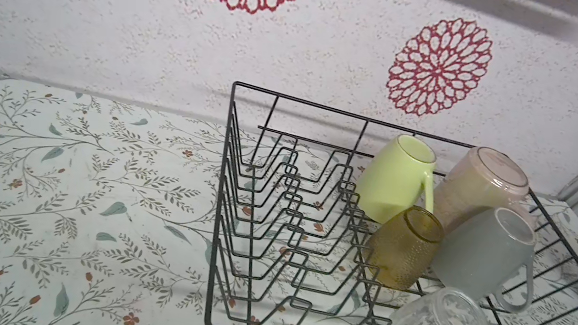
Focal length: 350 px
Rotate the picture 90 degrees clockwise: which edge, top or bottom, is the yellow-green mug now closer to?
bottom
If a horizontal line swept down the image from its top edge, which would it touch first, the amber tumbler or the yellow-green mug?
the yellow-green mug
